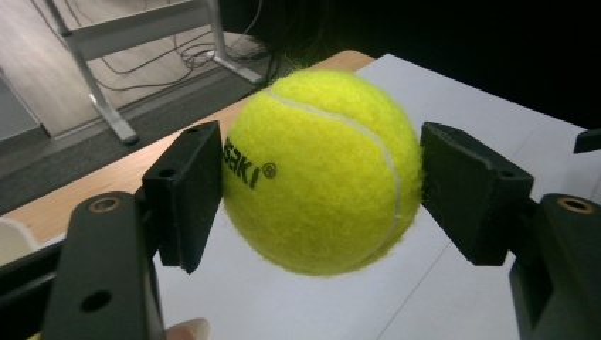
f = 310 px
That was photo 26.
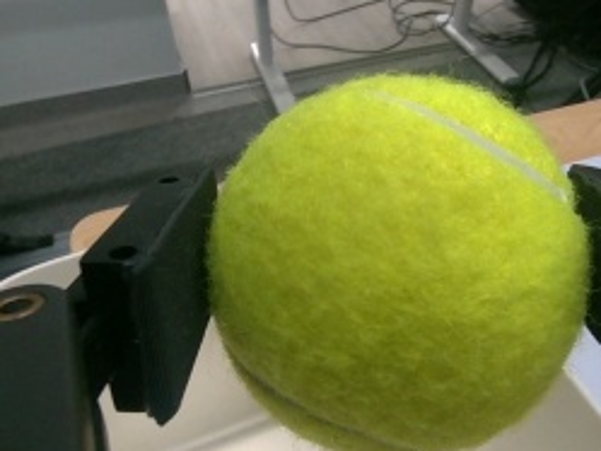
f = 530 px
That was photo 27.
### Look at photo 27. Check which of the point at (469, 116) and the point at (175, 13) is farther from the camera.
the point at (175, 13)

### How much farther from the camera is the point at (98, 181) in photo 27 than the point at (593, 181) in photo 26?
109.9 centimetres

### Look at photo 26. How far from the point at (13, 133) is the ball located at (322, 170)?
178.8 centimetres

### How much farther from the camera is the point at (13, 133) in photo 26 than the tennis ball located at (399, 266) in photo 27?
127.1 centimetres

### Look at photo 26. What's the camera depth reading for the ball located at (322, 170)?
6.8 centimetres

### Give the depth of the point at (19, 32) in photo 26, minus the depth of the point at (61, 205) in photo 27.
91.1 centimetres

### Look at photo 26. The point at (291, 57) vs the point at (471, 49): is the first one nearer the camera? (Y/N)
N

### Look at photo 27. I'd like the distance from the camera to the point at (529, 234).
6.3 centimetres

